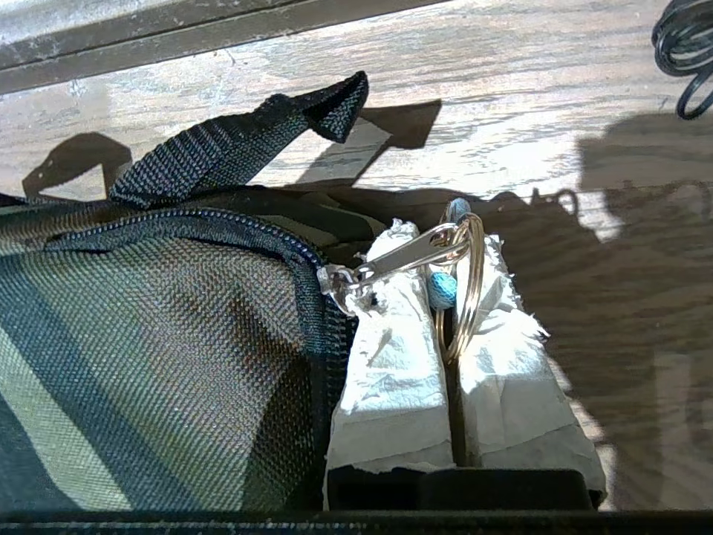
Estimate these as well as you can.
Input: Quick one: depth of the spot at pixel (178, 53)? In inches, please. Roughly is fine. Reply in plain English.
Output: The spot at pixel (178, 53) appears at a camera distance of 11 inches.
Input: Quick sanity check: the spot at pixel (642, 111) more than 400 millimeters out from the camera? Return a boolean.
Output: False
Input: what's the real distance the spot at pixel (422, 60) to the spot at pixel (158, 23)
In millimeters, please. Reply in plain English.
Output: In the real scene, the spot at pixel (422, 60) and the spot at pixel (158, 23) are separated by 148 millimeters, point to point.
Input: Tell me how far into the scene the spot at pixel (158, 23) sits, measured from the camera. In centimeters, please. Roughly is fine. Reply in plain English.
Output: The depth of the spot at pixel (158, 23) is 27 centimeters.
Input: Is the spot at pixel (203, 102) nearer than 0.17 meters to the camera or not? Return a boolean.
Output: False
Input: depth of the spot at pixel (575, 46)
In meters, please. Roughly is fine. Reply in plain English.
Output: The spot at pixel (575, 46) lies at roughly 0.22 meters from the camera.
